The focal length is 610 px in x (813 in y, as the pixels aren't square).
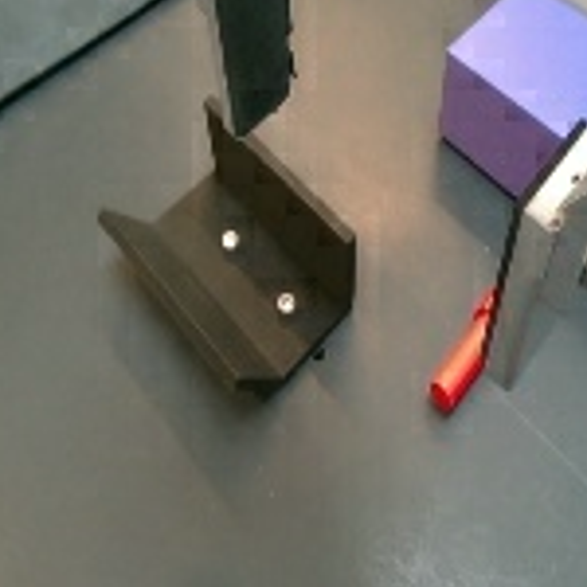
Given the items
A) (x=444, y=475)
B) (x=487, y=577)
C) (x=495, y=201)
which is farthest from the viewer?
(x=495, y=201)

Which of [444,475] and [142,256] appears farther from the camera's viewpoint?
[142,256]

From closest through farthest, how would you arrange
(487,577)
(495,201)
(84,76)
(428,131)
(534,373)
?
(487,577), (534,373), (495,201), (428,131), (84,76)

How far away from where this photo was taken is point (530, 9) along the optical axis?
0.387 m

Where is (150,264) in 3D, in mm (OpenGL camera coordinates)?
(-76, 11, -333)

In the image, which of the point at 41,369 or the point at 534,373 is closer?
the point at 534,373

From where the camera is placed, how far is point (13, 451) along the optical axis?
1.073 ft

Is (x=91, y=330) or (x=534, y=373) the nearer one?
(x=534, y=373)

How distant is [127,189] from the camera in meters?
0.410

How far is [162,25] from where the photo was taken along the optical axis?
1.599 feet

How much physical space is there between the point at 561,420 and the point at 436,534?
8.5 centimetres

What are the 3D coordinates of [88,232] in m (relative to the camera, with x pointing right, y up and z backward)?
(-0.128, 0.028, -0.394)

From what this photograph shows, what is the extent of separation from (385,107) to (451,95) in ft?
0.187

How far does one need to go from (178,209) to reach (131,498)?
0.142m

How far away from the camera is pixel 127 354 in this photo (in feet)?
1.152

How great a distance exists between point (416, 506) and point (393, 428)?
35 millimetres

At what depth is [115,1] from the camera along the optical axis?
481 millimetres

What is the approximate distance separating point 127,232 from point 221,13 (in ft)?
0.692

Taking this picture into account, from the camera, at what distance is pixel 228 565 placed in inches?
11.45

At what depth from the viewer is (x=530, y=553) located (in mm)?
282

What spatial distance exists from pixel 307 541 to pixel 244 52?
0.192 meters

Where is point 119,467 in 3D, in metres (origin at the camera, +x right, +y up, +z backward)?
(-0.089, -0.068, -0.319)

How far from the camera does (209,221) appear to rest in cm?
38.4
